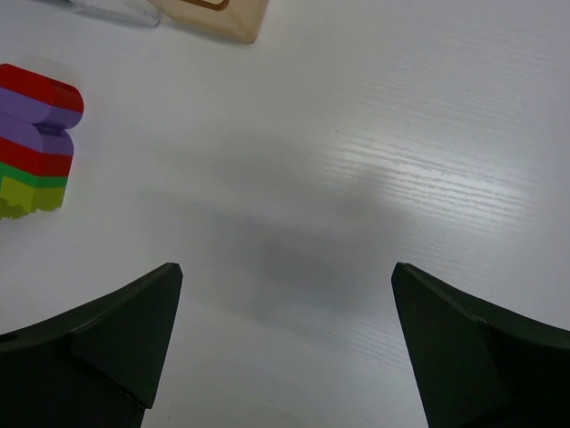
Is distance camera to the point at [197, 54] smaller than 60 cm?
Yes
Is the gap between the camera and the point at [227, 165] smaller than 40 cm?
Yes
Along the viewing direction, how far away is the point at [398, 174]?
Around 25.4 cm
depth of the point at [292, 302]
Around 28.0 cm
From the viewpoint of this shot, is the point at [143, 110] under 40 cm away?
Yes
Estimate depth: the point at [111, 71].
Around 29.8 cm
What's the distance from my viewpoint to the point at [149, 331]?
Around 11.6 cm
